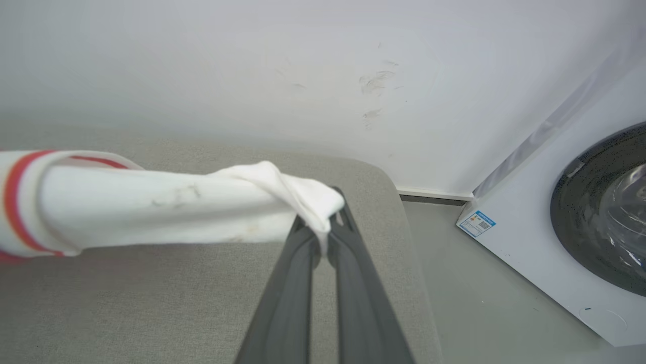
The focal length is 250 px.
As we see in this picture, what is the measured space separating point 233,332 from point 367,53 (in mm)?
579

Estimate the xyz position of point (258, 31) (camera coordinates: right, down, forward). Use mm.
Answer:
(-133, -312, 514)

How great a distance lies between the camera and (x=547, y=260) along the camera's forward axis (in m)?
0.729

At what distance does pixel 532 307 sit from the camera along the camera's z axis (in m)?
0.742

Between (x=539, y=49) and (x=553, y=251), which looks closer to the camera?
(x=539, y=49)

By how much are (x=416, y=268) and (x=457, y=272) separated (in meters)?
0.484

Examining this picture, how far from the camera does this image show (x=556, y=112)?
2.118ft

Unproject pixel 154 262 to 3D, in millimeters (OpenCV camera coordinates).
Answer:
(-233, 117, 335)

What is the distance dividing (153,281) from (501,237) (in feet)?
3.150

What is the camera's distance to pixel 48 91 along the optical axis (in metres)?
0.585

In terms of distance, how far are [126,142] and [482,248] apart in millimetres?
1085

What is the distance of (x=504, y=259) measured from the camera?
835mm

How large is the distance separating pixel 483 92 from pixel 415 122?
182 millimetres

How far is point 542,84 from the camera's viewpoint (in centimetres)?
60.5

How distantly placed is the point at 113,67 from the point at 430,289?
3.366ft

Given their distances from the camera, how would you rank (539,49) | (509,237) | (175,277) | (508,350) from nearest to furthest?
(175,277), (539,49), (508,350), (509,237)

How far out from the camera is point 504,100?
646 millimetres

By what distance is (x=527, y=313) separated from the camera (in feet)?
2.392

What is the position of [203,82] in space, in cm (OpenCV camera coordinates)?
(-28.9, -23.4, 59.4)

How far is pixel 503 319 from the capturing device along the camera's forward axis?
2.316ft

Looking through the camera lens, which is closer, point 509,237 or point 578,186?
point 578,186

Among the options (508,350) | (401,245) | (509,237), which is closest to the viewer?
(401,245)

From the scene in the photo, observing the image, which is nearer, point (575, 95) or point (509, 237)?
point (575, 95)
